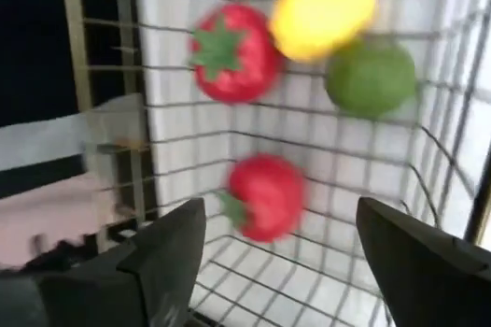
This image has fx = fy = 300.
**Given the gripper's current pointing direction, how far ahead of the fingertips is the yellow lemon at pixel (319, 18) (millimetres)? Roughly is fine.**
Around 103 mm

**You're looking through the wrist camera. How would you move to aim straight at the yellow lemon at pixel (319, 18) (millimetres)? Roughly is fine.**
Right 28 mm; up 73 mm

